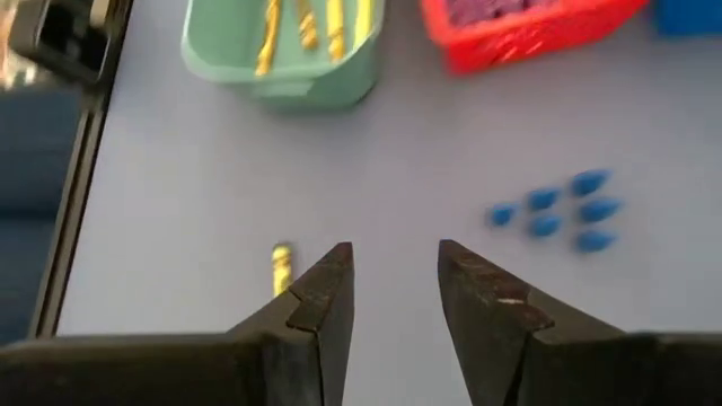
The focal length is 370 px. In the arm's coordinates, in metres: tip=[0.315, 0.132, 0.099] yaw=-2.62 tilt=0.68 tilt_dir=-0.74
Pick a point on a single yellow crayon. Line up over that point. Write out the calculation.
Single yellow crayon: pixel (282, 268)
Spot straight below the gripper: (422, 286)
Gap right in the picture ≈ -0.079 m
Gap up in the picture ≈ 0.009 m
Picture right, in the arm's axes = (cos(yaw), sin(yaw)) = (cos(-2.62), sin(-2.62)) = (-0.867, -0.498)
Picture up, in the arm's axes = (-sin(yaw), cos(yaw)) = (0.498, -0.867)
Move = gap right × picture right + gap up × picture up = -0.079 × (-0.867, -0.498) + 0.009 × (0.498, -0.867) = (0.073, 0.032) m
Target = tip + move = (0.315, 0.132) + (0.073, 0.032) = (0.388, 0.164) m
Length of the move = √(0.073² + 0.032²) = 0.080 m
Lined up before moving (within 0.02 m)? 0.080 ≥ 0.02, so no
